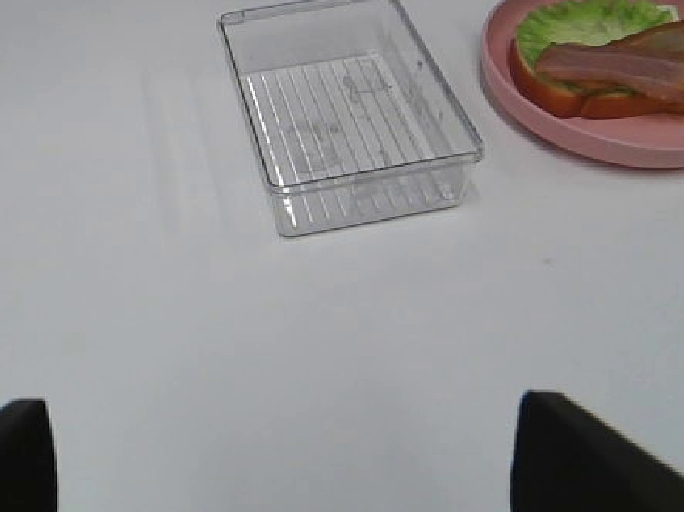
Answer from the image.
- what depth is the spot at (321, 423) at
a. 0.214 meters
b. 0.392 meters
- b.
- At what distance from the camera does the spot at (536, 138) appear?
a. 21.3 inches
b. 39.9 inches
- a.
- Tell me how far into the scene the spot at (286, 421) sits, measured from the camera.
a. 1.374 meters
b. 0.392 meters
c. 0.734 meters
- b.
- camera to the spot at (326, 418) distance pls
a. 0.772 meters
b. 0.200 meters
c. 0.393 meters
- c.
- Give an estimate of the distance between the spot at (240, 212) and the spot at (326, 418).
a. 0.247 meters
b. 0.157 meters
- b.
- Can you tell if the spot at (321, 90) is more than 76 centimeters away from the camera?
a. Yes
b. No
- b.
